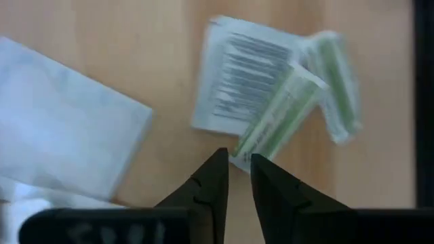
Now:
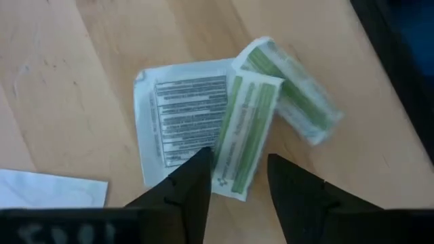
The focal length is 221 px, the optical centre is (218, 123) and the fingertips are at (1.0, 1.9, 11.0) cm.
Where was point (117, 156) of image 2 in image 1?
[170, 88]
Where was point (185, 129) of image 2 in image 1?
[244, 83]
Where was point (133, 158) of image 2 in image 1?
[185, 94]
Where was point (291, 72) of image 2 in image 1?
[346, 73]
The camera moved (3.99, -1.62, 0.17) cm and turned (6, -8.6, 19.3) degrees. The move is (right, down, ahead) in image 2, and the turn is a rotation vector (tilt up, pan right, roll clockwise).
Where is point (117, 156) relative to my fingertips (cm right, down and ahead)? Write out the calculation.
Same point in image 1: (170, 88)
Lens distortion: small
With the camera's turn undone = (170, 88) rotated by (-6, 8.6, -19.3) degrees = (199, 123)
Shift in x = 199 - 117 = 82 px
Pixels from centre = 199 - 218 = -19 px
Depth = (focal length × move right - pixels from centre × move ahead) / shift = (221 × 3.99 - (-19) × 0.17) / 82 = (881.79 - (-3.23)) / 82 = 885.02 / 82 = 10.8 cm
Right of the camera = (x - centre x) × depth / focal length = (117 - 218) × 10.8 / 221 = -4.9 cm
Down from the camera = (y - centre y) × depth / focal length = (156 - 123) × 10.8 / 221 = 1.6 cm
Offset = (right, down, depth) - fingertips = (-4.9, 1.6, 10.8) - (1.0, 1.9, 11.0) = (-5.9, -0.3, -0.2) cm
Would closing now pinch that exact spot? no
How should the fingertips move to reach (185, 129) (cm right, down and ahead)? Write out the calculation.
Same point in image 1: (244, 83)
Lens distortion: small
With the camera's turn undone = (244, 83) rotated by (-6, 8.6, -19.3) degrees = (266, 94)
Shift in x = 266 - 185 = 81 px
Pixels from centre = 266 - 218 = 48 px
Depth = (focal length × move right - pixels from centre × move ahead) / shift = (221 × 3.99 - 48 × 0.17) / 81 = (881.79 - 8.16) / 81 = 873.63 / 81 = 10.8 cm
Right of the camera = (x - centre x) × depth / focal length = (185 - 218) × 10.8 / 221 = -1.6 cm
Down from the camera = (y - centre y) × depth / focal length = (129 - 123) × 10.8 / 221 = 0.3 cm
Offset = (right, down, depth) - fingertips = (-1.6, 0.3, 10.8) - (1.0, 1.9, 11.0) = (-2.6, -1.6, -0.2) cm
Would closing now pinch that exact spot? maybe
